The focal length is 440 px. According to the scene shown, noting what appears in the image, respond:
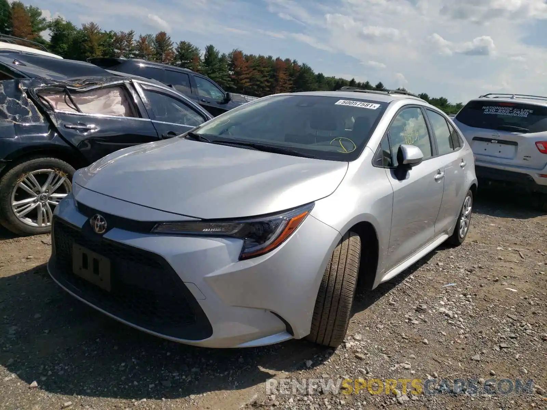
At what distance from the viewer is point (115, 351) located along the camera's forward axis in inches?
98.0

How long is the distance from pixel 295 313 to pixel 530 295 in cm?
267

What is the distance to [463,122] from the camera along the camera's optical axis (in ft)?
24.5

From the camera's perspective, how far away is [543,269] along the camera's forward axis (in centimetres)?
456

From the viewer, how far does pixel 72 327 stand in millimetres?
2678

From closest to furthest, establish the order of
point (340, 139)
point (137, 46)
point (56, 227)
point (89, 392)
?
point (89, 392) → point (56, 227) → point (340, 139) → point (137, 46)

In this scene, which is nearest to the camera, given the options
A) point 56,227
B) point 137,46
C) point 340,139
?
point 56,227

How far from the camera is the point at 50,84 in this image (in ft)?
13.7

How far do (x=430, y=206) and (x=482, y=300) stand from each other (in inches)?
35.7

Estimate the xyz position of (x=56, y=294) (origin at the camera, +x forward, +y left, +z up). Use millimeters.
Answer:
(3023, 1480, -611)

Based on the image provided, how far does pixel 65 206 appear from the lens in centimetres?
261

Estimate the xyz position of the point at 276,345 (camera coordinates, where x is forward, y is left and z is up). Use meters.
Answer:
(2.74, -0.02, -0.87)

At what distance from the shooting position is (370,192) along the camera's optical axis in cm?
275

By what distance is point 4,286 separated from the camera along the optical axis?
3102 mm

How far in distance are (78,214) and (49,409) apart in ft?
3.21

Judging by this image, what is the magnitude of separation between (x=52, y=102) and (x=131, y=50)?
2039 inches

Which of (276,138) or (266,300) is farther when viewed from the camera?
(276,138)

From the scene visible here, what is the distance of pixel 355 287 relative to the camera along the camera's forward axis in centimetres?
261

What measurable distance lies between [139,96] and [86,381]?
132 inches

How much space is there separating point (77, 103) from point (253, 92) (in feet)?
200

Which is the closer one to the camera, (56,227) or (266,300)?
(266,300)

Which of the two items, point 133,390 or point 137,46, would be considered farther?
point 137,46

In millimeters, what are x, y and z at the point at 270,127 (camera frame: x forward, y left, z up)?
(3379, 20, 587)
